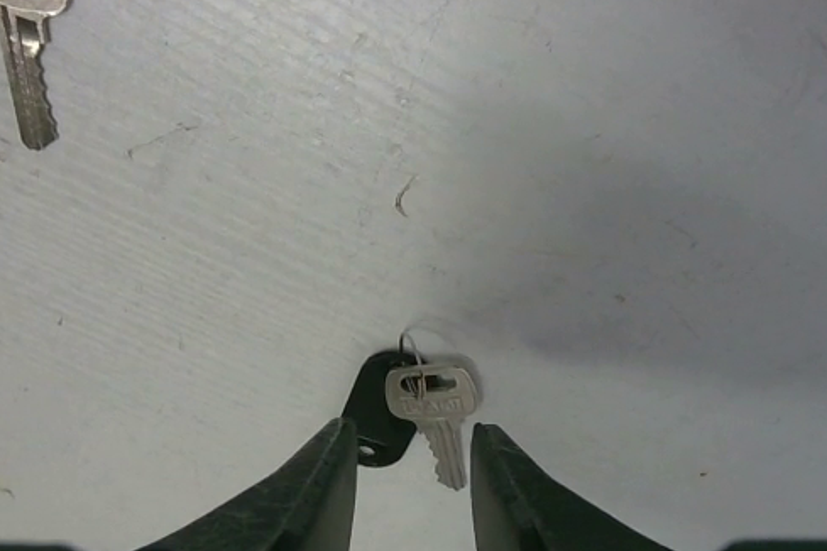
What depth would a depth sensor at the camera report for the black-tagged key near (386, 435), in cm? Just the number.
19.7

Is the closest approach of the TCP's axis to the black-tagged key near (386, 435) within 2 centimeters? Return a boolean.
false

